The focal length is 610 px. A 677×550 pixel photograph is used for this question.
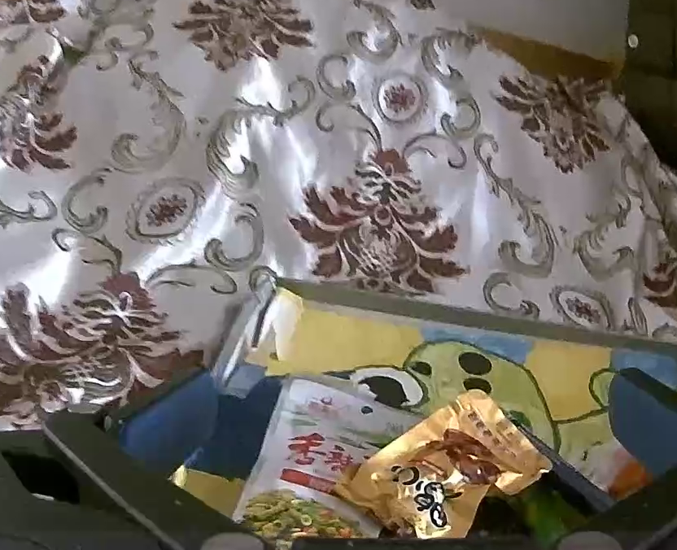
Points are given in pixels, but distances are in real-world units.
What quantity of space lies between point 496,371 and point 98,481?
382 mm

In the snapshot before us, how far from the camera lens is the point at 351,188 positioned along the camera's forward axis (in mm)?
561

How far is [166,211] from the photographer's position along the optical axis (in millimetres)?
477

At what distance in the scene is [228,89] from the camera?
1.842 ft

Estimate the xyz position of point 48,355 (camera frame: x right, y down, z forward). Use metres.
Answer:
(-0.176, 0.051, 0.337)

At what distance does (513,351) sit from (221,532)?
0.403 meters

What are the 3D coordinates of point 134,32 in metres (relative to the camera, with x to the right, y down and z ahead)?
(-0.234, -0.263, 0.616)

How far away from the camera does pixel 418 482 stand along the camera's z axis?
26.3 cm

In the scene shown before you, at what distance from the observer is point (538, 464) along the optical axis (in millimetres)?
287

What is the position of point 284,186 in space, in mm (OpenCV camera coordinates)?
(-48, -77, 532)

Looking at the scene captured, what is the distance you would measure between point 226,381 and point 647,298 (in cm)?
42.3

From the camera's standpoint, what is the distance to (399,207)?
0.564m

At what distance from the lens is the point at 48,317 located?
1.188 ft

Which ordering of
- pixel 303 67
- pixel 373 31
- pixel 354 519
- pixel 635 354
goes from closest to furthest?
1. pixel 354 519
2. pixel 635 354
3. pixel 303 67
4. pixel 373 31

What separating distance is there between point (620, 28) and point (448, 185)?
727 millimetres

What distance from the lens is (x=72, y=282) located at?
40.3cm

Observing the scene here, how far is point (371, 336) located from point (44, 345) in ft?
0.744

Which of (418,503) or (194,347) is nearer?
(418,503)

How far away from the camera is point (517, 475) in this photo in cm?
27.6

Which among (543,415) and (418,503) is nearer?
(418,503)

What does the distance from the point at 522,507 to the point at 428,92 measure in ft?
1.558

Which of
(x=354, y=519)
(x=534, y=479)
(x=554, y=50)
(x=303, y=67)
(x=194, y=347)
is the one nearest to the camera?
(x=354, y=519)

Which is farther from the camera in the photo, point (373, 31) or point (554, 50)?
point (554, 50)
